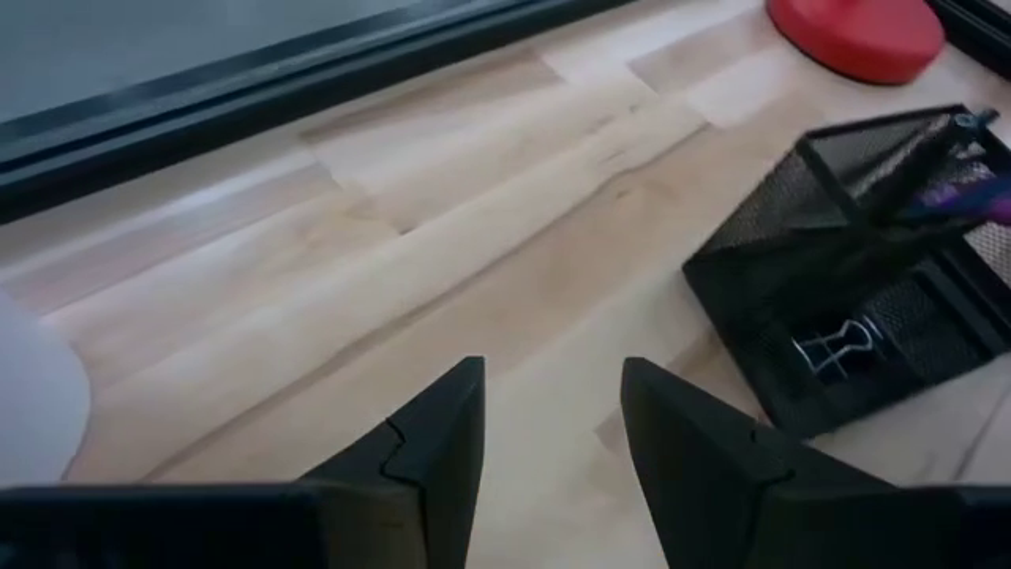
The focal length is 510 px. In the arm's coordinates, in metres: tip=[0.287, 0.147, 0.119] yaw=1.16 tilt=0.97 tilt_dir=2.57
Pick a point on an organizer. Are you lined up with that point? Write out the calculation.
Organizer: at (815, 266)
Where the gripper would land if lowered straight down: (471, 503)
Gap right in the picture: about 0.132 m
Gap up in the picture: about 0.085 m
Picture right, in the arm's axes = (cos(yaw), sin(yaw)) = (cos(1.16), sin(1.16)) = (0.399, 0.917)
Picture up, in the arm's axes = (-sin(yaw), cos(yaw)) = (-0.917, 0.399)
Move = gap right * picture right + gap up * picture up = 0.132 * (0.399, 0.917) + 0.085 * (-0.917, 0.399) = (-0.025, 0.155) m
Target = tip + move = (0.287, 0.147) + (-0.025, 0.155) = (0.262, 0.302) m
Length of the move = sqrt((-0.025)^2 + 0.155^2) = 0.157 m
Lined up (within 0.02 m)? 0.157 >= 0.02, so no
